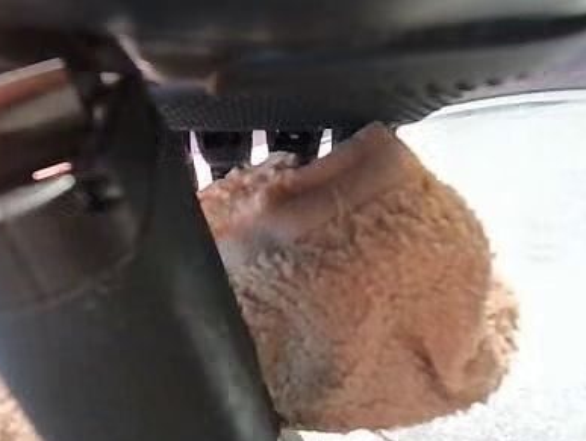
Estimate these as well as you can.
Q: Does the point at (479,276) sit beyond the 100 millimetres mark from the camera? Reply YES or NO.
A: NO
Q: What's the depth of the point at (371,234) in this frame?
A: 87 millimetres
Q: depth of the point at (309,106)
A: 75 millimetres
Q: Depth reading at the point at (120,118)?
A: 58 millimetres
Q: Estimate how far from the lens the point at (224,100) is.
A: 68 millimetres
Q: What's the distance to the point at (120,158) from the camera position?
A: 56 millimetres
